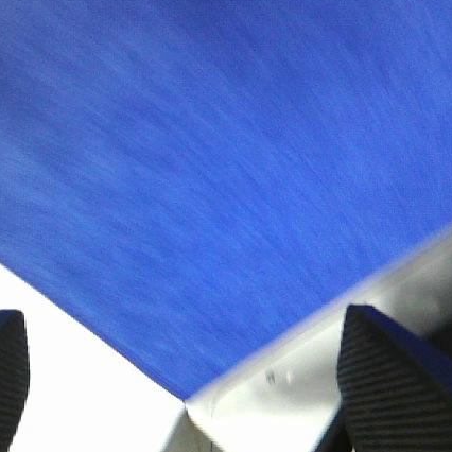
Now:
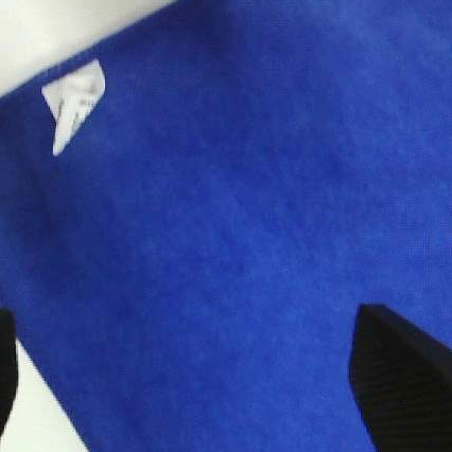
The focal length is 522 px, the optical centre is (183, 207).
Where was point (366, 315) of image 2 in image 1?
on the gripper
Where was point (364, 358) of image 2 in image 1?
on the gripper
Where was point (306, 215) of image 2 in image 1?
out of view
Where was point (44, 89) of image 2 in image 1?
out of view
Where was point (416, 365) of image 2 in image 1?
on the gripper
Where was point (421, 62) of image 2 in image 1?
out of view
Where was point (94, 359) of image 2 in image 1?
out of view
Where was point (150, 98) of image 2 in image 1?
out of view
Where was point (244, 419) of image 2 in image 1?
out of view
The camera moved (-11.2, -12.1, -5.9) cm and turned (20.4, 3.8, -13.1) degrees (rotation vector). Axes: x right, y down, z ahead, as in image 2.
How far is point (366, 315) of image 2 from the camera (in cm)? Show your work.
Match in image 1: it moves with the camera, so can't triangulate
Depth ≈ 11.3 cm
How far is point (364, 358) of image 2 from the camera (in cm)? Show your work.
Match in image 1: it moves with the camera, so can't triangulate
Depth ≈ 11.5 cm
